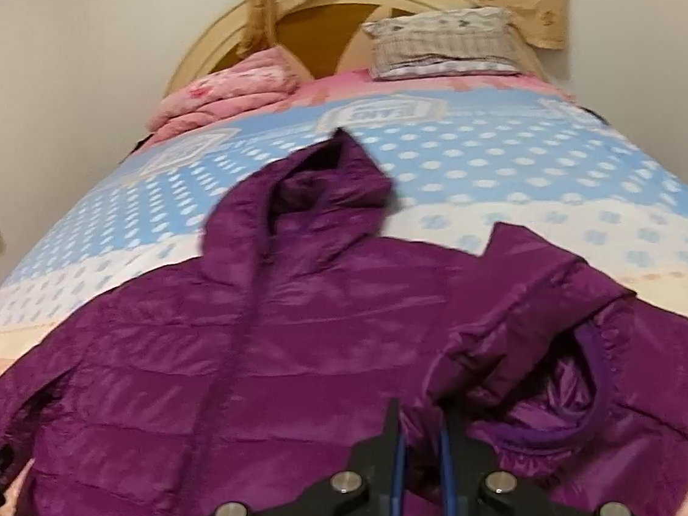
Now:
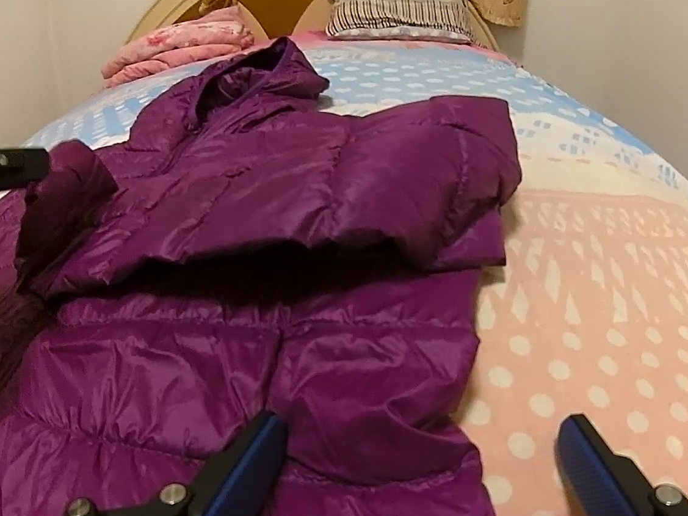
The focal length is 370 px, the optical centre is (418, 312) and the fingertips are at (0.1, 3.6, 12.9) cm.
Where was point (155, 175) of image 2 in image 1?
[242, 326]
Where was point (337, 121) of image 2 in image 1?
[420, 257]
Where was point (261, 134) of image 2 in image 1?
[343, 274]
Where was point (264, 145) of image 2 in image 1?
[350, 294]
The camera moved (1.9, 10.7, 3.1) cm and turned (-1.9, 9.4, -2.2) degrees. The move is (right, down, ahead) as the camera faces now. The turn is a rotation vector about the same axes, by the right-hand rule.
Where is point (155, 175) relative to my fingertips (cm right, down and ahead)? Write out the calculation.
Match in image 1: (242, 326)
Lens distortion: too large to triangulate
Depth ≈ 21.9 cm
Right of the camera ≈ -20.3 cm
Down from the camera ≈ -10.6 cm
From the fingertips = (right, down, depth) - fingertips = (-20.3, -10.6, 21.9) - (0.1, 3.6, 12.9) = (-20.4, -14.2, 9.0) cm
Between the fingers? no
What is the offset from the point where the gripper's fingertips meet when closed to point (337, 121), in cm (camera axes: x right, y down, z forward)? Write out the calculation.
Match in image 1: (420, 257)
Lens distortion: too large to triangulate
Depth ≈ 27.8 cm
Right of the camera ≈ -6.8 cm
Down from the camera ≈ -16.1 cm
From the fingertips = (right, down, depth) - fingertips = (-6.8, -16.1, 27.8) - (0.1, 3.6, 12.9) = (-6.9, -19.7, 14.9) cm
Between the fingers? no
